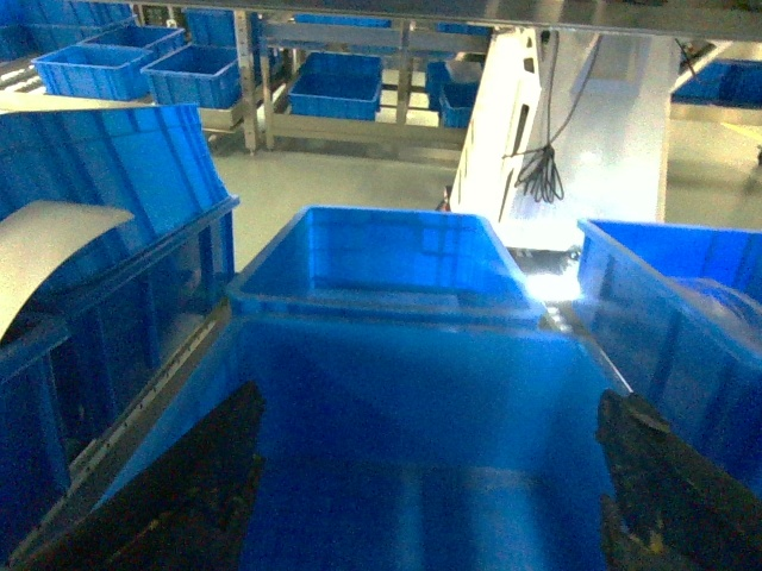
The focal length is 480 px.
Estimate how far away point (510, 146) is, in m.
1.146
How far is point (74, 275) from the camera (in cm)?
45.2
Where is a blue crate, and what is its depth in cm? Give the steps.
Location: (32, 457)
Edges: (35, 315), (35, 525)
Apparent size = 525 − 315 = 210 px
True size ≈ 17.5 cm
Distance = focal length × true size / apparent size = 480 × 17.5 / 210 = 40.0 cm
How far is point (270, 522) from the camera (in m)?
0.416
